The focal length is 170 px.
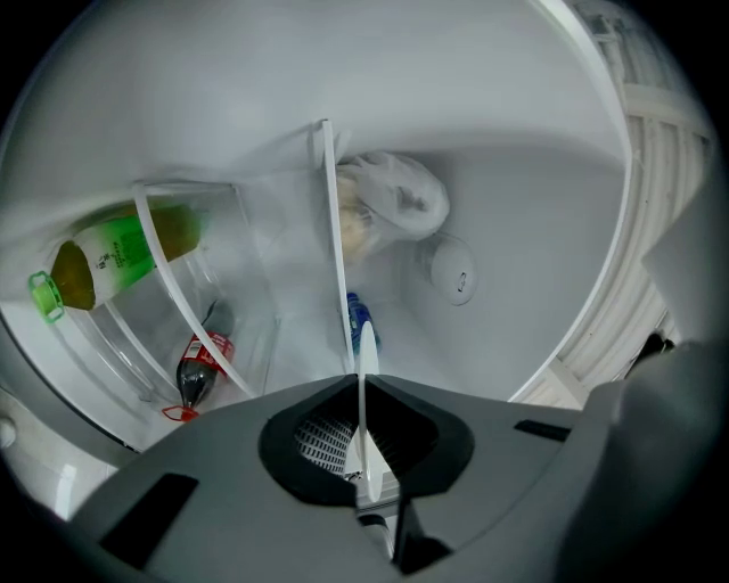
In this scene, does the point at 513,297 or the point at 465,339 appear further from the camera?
the point at 465,339

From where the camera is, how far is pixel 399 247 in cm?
46.7

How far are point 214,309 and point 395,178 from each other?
49.6cm

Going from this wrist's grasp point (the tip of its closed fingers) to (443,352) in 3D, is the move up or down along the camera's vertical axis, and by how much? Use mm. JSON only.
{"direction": "down", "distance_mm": 86}

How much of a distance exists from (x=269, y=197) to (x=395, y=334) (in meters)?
0.457

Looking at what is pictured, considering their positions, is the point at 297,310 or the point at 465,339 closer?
the point at 465,339

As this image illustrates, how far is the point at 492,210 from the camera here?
184mm

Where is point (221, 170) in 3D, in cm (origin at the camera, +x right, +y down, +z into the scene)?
(-20.7, -17.7, 18.0)

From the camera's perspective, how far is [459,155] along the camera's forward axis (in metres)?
0.188

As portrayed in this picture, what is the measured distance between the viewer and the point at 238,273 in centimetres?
40.8

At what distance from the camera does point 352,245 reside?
0.346 metres

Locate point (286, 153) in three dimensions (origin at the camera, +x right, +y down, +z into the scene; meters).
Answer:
(-0.102, -0.185, 0.185)

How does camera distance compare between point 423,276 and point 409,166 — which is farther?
point 423,276

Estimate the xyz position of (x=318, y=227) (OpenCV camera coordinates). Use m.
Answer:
(-0.107, -0.154, 0.401)

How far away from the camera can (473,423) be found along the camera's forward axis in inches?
1.75

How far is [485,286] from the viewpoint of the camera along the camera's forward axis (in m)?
0.225

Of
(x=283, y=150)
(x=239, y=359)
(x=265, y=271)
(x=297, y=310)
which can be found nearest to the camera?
(x=283, y=150)

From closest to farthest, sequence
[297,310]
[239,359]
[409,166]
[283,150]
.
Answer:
1. [283,150]
2. [409,166]
3. [239,359]
4. [297,310]

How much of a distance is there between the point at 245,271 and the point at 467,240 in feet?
1.671

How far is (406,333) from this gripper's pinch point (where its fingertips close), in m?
0.350

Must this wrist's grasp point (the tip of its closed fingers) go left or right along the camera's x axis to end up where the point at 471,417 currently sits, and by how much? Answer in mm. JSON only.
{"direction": "right", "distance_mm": 32}

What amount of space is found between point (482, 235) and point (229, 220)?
1.689ft

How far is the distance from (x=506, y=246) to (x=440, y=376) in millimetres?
284

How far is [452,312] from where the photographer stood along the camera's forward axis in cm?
30.8

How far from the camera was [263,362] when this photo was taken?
362mm

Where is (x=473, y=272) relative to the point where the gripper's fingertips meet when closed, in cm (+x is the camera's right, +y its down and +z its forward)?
(16.7, -8.0, 13.2)

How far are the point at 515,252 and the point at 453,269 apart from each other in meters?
0.113
